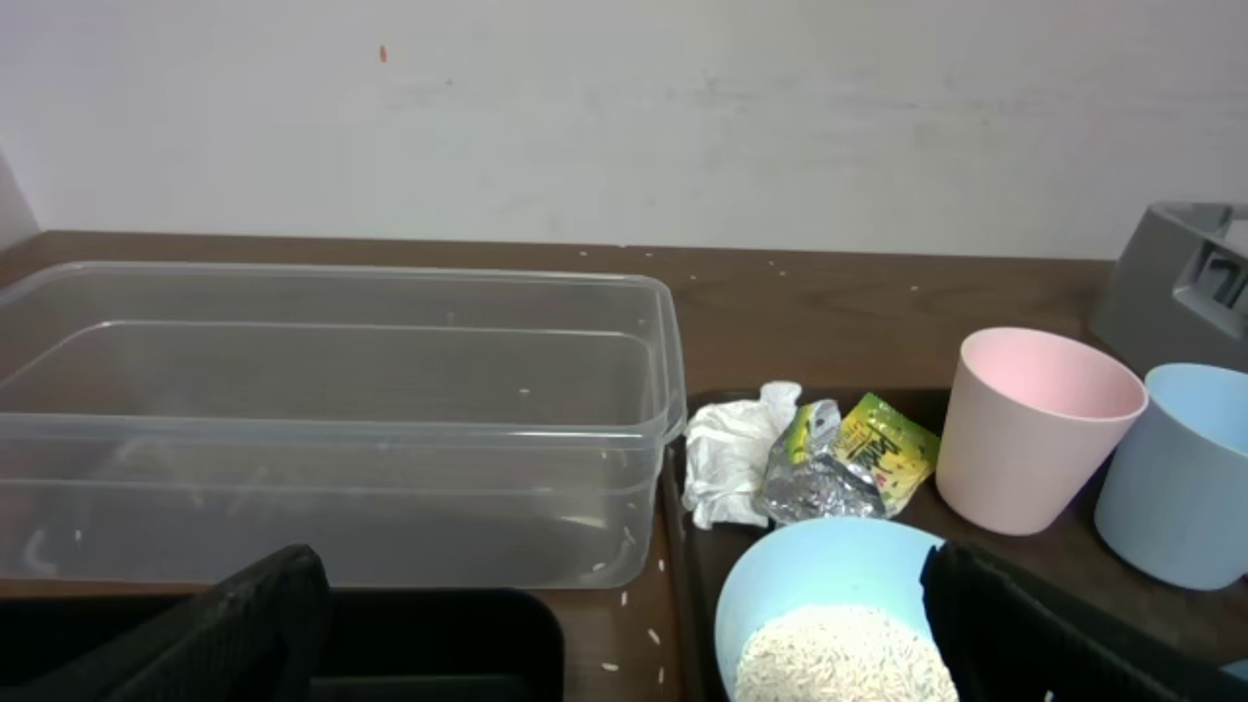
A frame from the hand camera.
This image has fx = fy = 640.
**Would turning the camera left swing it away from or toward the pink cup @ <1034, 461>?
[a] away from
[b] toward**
[a] away from

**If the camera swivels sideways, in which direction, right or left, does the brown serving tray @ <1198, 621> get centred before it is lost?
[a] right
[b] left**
[a] right

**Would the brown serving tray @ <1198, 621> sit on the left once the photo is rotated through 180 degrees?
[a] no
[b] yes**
[b] yes

